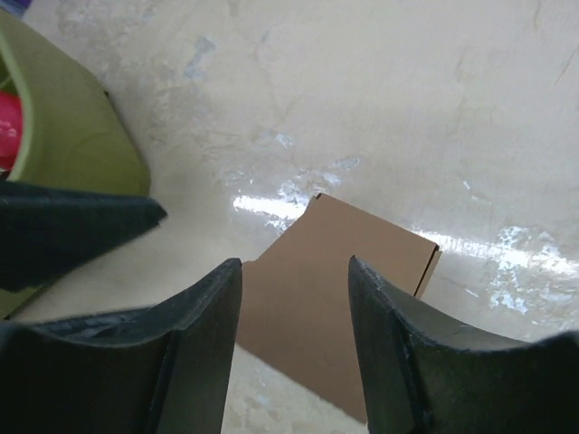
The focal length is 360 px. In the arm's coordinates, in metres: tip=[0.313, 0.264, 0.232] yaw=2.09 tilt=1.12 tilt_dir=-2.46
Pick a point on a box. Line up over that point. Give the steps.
Box: pixel (294, 321)
Spot straight below the gripper: (338, 278)
Error right in the picture ~ -0.018 m
Error up in the picture ~ -0.026 m
Picture right, in the arm's axes = (cos(yaw), sin(yaw)) = (cos(2.09), sin(2.09)) = (-0.496, 0.868)
Picture up, in the arm's axes = (-sin(yaw), cos(yaw)) = (-0.868, -0.496)
Move = error right * picture right + error up * picture up = -0.018 * (-0.496, 0.868) + (-0.026) * (-0.868, -0.496) = (0.031, -0.003) m
Target = tip + move = (0.313, 0.264) + (0.031, -0.003) = (0.344, 0.261) m
Distance to move = sqrt(0.031**2 + (-0.003)**2) = 0.031 m
Lined up before moving (within 0.02 m)? 0.031 >= 0.02, so no
